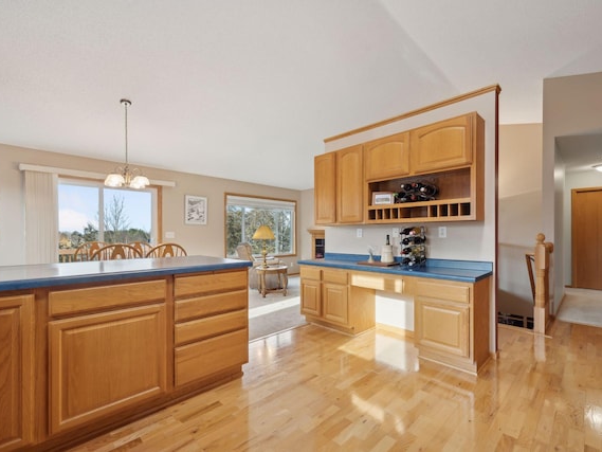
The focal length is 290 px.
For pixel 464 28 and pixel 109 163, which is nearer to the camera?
pixel 464 28

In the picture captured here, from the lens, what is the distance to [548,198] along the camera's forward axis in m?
3.77

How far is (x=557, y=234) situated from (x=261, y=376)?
14.2ft

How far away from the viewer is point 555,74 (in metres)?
3.36

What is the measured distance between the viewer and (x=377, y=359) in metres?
2.70

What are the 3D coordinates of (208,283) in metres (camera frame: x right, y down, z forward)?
(-0.67, 0.41, 2.10)

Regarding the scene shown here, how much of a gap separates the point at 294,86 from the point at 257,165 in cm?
290

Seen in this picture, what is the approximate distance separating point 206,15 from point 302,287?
2886 millimetres

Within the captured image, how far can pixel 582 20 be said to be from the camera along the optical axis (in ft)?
8.05

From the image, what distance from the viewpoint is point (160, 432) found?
5.51 feet

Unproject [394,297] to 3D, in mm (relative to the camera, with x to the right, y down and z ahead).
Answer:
(1063, 825, 3412)

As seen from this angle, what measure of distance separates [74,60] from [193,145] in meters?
2.19

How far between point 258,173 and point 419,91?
3840 mm

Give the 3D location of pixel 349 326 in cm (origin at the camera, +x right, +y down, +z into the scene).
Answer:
(53, 110, 325)

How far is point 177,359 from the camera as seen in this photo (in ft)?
6.32

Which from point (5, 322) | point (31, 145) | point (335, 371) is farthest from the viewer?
point (31, 145)

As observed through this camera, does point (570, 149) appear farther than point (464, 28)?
Yes

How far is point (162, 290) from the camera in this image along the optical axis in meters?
1.86

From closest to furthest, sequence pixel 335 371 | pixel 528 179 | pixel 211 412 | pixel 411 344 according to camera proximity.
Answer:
pixel 211 412
pixel 335 371
pixel 411 344
pixel 528 179

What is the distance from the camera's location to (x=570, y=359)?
8.80 ft

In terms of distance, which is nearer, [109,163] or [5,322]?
[5,322]

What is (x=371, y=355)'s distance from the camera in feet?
9.19

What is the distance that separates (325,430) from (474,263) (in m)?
2.03
